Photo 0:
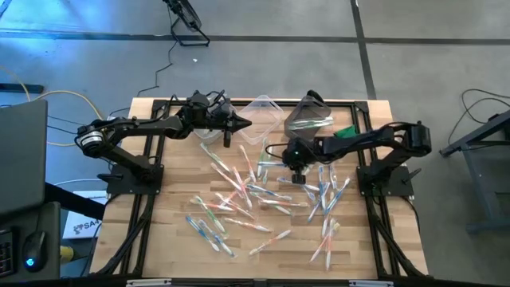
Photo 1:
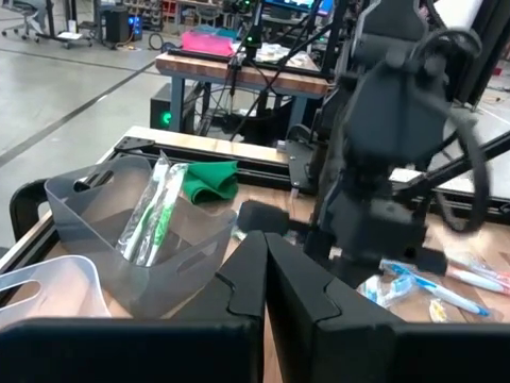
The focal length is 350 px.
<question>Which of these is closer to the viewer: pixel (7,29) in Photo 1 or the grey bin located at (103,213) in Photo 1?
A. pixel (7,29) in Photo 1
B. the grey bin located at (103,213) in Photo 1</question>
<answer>B. the grey bin located at (103,213) in Photo 1</answer>
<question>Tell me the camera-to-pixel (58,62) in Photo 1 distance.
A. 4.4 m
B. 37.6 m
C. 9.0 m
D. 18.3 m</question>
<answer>A. 4.4 m</answer>
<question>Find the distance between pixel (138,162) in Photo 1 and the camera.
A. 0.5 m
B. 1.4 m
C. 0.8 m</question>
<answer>A. 0.5 m</answer>
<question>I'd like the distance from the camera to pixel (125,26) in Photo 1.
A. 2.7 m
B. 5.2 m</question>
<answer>B. 5.2 m</answer>
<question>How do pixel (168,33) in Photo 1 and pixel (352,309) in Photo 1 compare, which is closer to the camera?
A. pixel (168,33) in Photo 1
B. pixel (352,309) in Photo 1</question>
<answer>B. pixel (352,309) in Photo 1</answer>
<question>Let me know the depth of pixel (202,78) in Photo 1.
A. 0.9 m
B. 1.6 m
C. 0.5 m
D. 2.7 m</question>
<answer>B. 1.6 m</answer>
